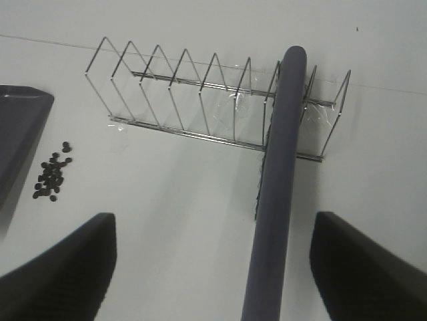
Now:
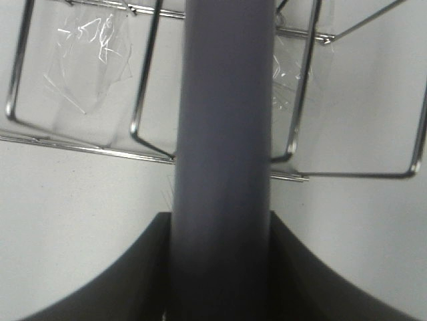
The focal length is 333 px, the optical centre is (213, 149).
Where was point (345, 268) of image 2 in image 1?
[343, 202]
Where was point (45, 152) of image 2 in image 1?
[209, 143]
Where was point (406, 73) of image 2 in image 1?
[370, 119]
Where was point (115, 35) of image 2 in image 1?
[244, 101]
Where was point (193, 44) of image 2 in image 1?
[279, 85]
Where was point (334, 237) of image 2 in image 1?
[338, 187]
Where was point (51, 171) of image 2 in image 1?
[211, 151]
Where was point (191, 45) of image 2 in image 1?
[279, 85]
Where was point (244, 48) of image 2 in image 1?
[293, 85]
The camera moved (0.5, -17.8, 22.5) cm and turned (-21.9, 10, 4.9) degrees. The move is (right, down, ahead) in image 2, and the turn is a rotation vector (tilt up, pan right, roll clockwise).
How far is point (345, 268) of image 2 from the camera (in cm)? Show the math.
Match in image 1: (343, 202)
Lens distortion: small
With the camera's turn undone = (343, 202) rotated by (21.9, -10, -4.9) degrees = (279, 65)
Shift in y = 65 - 268 = -203 px
Pixels from centre = 65 - 149 = -84 px
Depth = (focal length × move down - pixels from centre × move ahead) / shift = (333 × (-17.8) - (-84) × 22.5) / (-203) = (-5927.4 - (-1890)) / (-203) = -4037.4 / (-203) = 19.9 cm
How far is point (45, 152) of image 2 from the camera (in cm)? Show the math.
Match in image 1: (209, 143)
Lens distortion: small
With the camera's turn undone = (209, 143) rotated by (21.9, -10, -4.9) degrees = (140, 10)
Shift in y = 10 - 152 = -142 px
Pixels from centre = 10 - 149 = -139 px
Depth = (focal length × move down - pixels from centre × move ahead) / shift = (333 × (-17.8) - (-139) × 22.5) / (-142) = (-5927.4 - (-3127.5)) / (-142) = -2799.9 / (-142) = 19.7 cm
